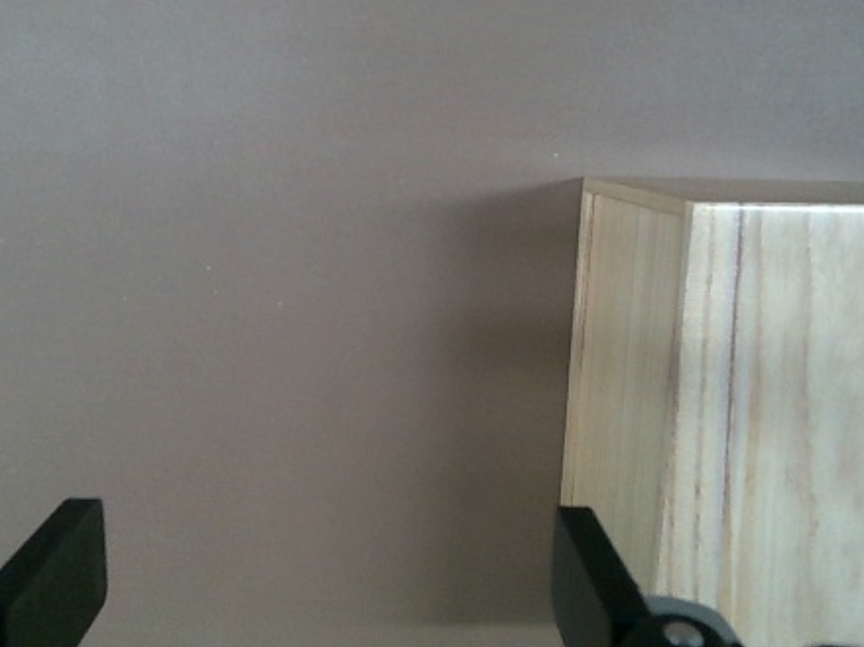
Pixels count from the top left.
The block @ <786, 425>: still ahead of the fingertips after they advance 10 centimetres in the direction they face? Yes
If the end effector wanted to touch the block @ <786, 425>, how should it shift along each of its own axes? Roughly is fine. Right: 25 centimetres; down: 6 centimetres; forward: 28 centimetres
